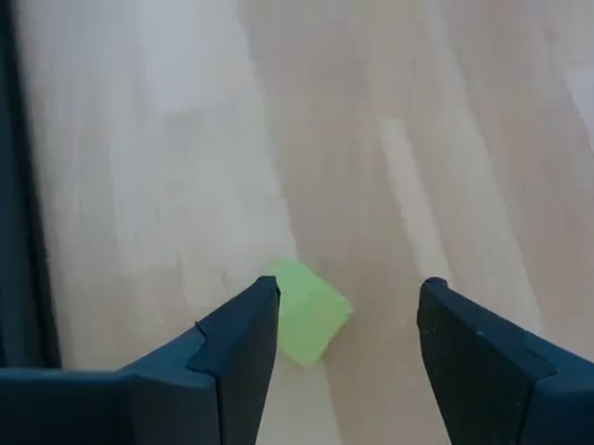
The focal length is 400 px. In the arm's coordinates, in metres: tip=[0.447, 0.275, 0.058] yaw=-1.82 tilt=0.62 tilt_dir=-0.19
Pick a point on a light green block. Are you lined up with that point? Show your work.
Light green block: pixel (314, 313)
Going straight down, the gripper lands at: (343, 308)
Offset right in the image: about -0.011 m
Offset up in the image: about -0.002 m
Image right, in the arm's axes = (cos(yaw), sin(yaw)) = (cos(-1.82), sin(-1.82)) = (-0.247, -0.969)
Image up, in the arm's axes = (-sin(yaw), cos(yaw)) = (0.969, -0.247)
Move = offset right * image right + offset up * image up = -0.011 * (-0.247, -0.969) + (-0.002) * (0.969, -0.247) = (0.001, 0.011) m
Goal = tip + move = (0.447, 0.275) + (0.001, 0.011) = (0.448, 0.286) m
Length of the move = sqrt(0.001^2 + 0.011^2) = 0.011 m
Lined up (within 0.02 m)? 0.011 < 0.02, so yes
